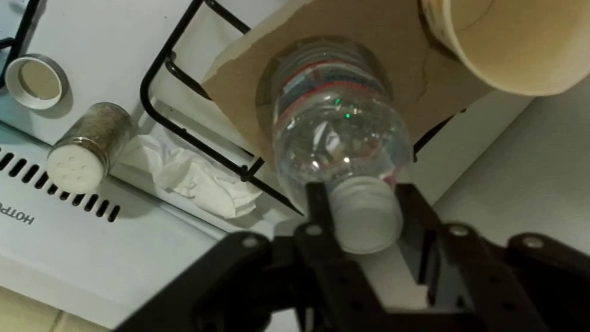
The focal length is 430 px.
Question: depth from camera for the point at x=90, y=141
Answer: 31.5 centimeters.

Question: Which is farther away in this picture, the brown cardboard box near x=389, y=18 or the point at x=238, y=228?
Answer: The point at x=238, y=228.

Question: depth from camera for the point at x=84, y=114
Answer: 35.8 centimeters.

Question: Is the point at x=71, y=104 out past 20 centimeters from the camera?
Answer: Yes.

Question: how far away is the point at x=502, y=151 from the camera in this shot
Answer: 40.9 centimeters.

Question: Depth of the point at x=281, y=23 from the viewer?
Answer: 24.2 centimeters.

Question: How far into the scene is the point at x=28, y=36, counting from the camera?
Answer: 34.8 centimeters.

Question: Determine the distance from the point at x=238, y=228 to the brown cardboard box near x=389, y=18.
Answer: 27.7 centimeters.

